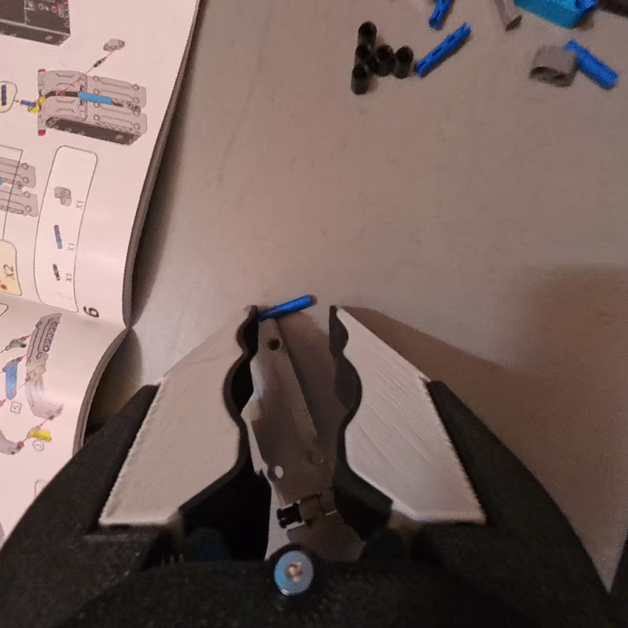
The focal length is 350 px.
Q1. Along the viewing direction, how far away is the spot at pixel (200,418), in millimeters?
A1. around 79 millimeters

Q2. What's the depth to the spot at pixel (564,427), in millimeters?
A2. around 152 millimeters

Q3. What's the depth to the spot at pixel (423,347), in millimeters?
A3. around 155 millimeters

Q4. Distance from camera: which is greater, the spot at pixel (234,304) or the spot at pixel (304,473)?
A4. the spot at pixel (234,304)

